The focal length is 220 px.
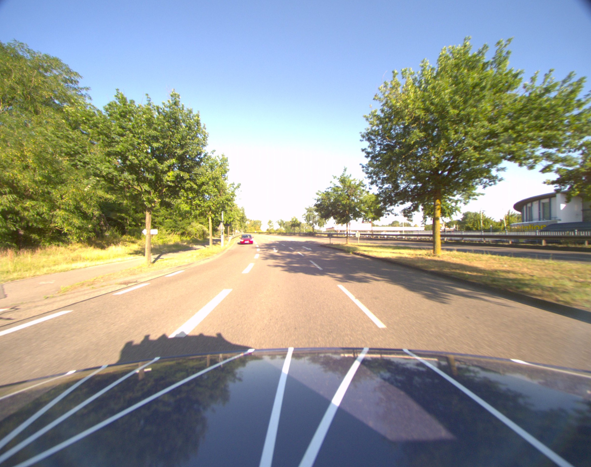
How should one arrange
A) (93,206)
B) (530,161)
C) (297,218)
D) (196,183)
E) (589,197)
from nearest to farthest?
(530,161) → (196,183) → (589,197) → (93,206) → (297,218)

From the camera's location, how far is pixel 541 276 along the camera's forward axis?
22.8 feet

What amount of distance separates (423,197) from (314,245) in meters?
16.4

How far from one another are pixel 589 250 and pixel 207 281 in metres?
20.0

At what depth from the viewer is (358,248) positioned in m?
18.7

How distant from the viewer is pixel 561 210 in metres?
24.2

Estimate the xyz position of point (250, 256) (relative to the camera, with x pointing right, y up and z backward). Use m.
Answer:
(-3.49, -1.81, -17.02)

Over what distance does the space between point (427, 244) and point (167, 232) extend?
31.8m

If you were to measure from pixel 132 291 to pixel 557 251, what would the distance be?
2229 cm

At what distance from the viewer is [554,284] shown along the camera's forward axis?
596 cm

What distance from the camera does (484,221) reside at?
4147cm

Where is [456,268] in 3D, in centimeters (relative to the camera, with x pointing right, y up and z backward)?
(614, -135, -862)

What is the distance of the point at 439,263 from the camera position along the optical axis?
9915 millimetres

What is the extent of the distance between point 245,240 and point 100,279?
22.3m

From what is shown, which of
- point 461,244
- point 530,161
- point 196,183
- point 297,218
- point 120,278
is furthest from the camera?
point 297,218

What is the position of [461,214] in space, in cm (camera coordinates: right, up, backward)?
(1702, 196, -2327)

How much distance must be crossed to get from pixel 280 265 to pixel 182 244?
2035 centimetres

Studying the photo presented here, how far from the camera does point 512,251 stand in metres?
15.1

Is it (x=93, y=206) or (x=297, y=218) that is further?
(x=297, y=218)

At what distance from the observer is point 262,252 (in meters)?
20.0

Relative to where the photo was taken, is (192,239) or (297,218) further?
(297,218)

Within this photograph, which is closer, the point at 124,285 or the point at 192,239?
the point at 124,285

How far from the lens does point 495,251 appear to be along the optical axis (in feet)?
49.3
